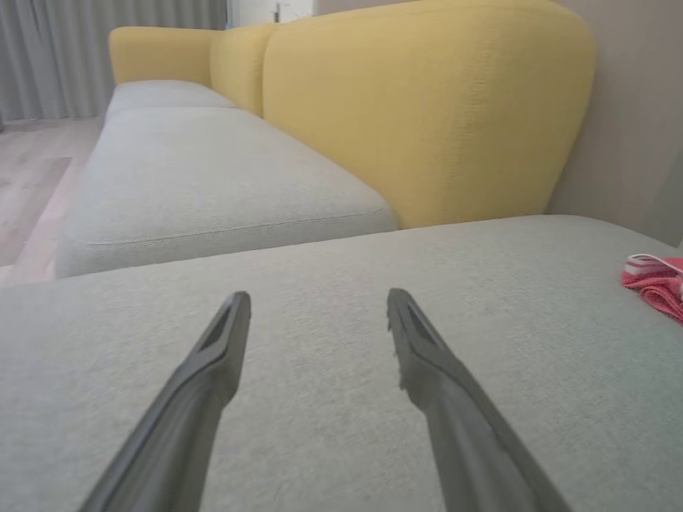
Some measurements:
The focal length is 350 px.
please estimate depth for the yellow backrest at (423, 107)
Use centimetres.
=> It's roughly 62.3 centimetres from the lens.
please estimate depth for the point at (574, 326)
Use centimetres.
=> It's roughly 29.5 centimetres from the lens.
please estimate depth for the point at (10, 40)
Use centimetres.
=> It's roughly 243.0 centimetres from the lens.
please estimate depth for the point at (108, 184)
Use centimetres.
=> It's roughly 56.5 centimetres from the lens.
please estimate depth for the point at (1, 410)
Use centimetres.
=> It's roughly 17.6 centimetres from the lens.
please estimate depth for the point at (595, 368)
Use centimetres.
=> It's roughly 25.6 centimetres from the lens.
